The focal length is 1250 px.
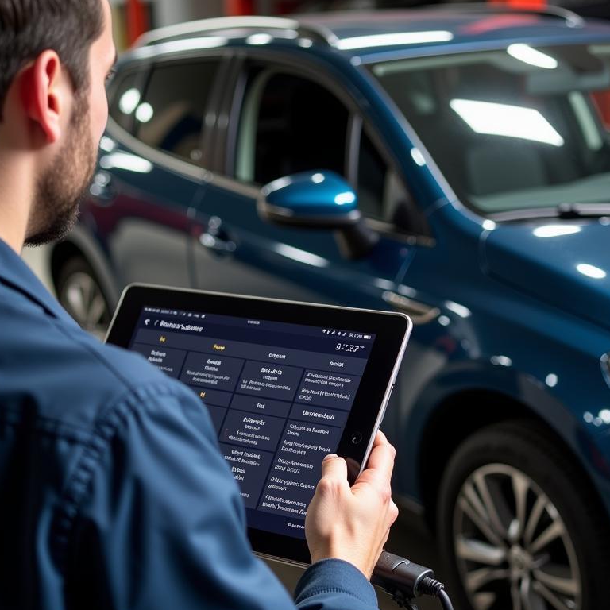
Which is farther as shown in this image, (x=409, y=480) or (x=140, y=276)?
(x=140, y=276)

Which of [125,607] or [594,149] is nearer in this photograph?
[125,607]

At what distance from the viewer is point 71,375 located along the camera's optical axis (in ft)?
2.94

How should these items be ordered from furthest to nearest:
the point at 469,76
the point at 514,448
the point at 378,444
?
the point at 469,76
the point at 514,448
the point at 378,444

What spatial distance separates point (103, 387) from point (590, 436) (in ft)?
5.45

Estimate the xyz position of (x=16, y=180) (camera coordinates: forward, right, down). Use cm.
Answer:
(102, -23, -10)

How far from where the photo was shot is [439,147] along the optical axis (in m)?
3.06

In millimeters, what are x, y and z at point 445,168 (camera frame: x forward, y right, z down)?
(2993, 336, -325)

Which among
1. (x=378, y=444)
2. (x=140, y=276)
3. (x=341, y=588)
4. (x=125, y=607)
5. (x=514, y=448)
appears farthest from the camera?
(x=140, y=276)

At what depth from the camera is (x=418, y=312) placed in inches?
111

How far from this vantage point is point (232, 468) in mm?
1421

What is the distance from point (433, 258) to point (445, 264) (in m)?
0.05

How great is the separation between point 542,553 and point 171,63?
2.25 m

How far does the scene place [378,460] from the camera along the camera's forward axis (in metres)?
1.29

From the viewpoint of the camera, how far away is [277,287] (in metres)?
3.25

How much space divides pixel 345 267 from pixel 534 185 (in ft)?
1.69

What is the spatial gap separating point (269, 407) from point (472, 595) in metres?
1.51

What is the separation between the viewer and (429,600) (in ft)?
10.5

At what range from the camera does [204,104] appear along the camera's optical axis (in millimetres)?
3878

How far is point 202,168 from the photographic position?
372 centimetres

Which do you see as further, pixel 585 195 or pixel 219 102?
pixel 219 102

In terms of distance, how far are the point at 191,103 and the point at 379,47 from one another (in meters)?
0.84

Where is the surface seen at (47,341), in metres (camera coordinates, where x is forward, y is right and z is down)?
(0.91, -0.19, 0.03)
